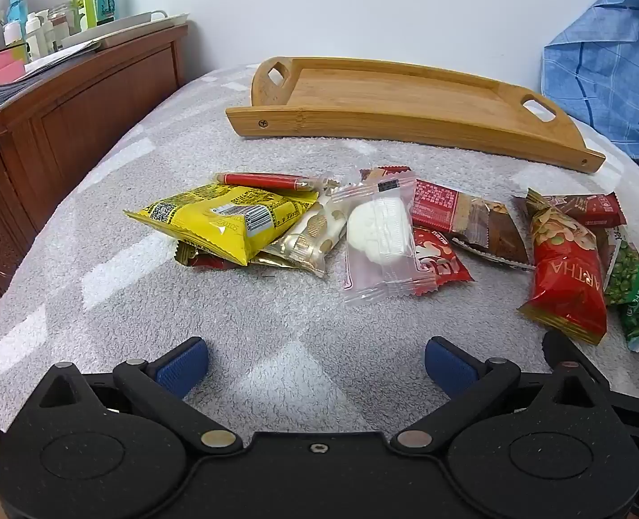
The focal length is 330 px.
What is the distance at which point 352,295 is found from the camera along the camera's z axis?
16.8 centimetres

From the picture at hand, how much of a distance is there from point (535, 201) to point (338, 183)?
0.13 m

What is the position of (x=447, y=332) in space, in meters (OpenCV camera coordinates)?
(0.063, 0.036, 0.154)

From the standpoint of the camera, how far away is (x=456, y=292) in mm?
169

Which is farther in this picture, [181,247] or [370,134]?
[370,134]

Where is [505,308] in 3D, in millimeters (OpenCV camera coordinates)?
(101, 26, 161)

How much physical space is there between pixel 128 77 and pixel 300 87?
26.6 cm

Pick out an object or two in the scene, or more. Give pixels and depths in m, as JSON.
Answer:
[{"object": "carved wooden cabinet", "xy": [51, 127], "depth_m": 0.253}]

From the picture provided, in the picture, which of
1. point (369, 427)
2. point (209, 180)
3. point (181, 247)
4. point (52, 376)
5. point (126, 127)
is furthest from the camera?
point (126, 127)

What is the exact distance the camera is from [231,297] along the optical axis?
6.63 inches

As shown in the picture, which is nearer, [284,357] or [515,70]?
[284,357]

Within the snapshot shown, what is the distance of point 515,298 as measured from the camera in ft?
0.54

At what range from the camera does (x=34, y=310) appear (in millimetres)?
163

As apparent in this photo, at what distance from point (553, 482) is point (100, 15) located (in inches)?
32.91

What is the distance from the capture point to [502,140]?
0.26 m

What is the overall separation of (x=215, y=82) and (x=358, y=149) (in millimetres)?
343

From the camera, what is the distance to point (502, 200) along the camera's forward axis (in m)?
0.22

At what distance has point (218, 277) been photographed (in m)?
0.18
